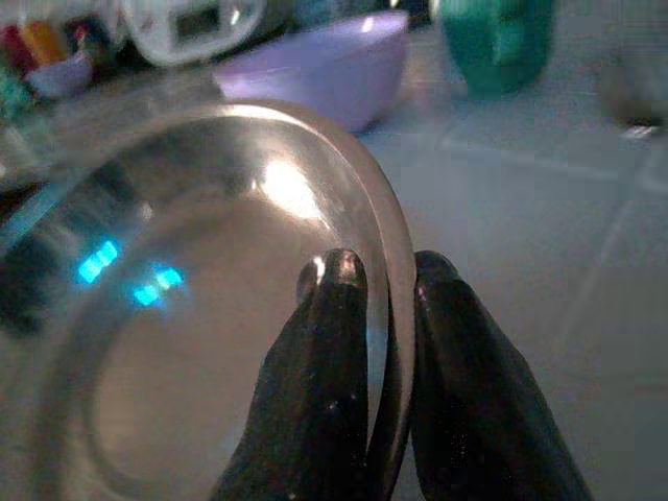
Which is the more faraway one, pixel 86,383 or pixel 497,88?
pixel 497,88
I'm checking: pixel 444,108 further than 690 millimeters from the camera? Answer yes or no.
no
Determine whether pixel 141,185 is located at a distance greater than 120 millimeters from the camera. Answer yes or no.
yes
